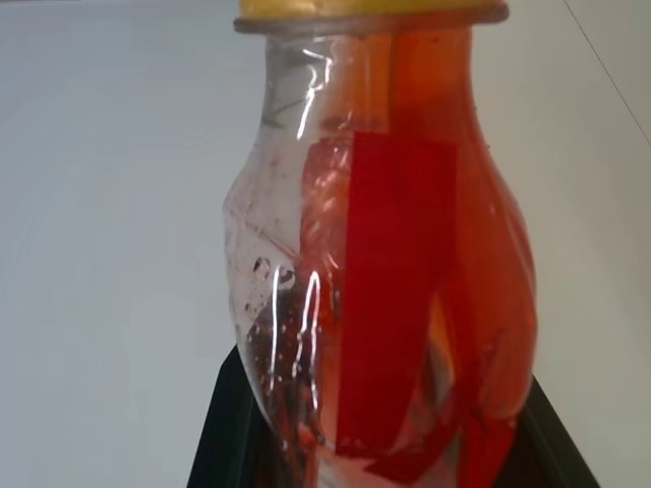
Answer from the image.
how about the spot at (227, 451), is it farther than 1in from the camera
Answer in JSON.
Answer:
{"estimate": true}
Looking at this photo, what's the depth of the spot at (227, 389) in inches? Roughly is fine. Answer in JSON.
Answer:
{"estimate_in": 3}
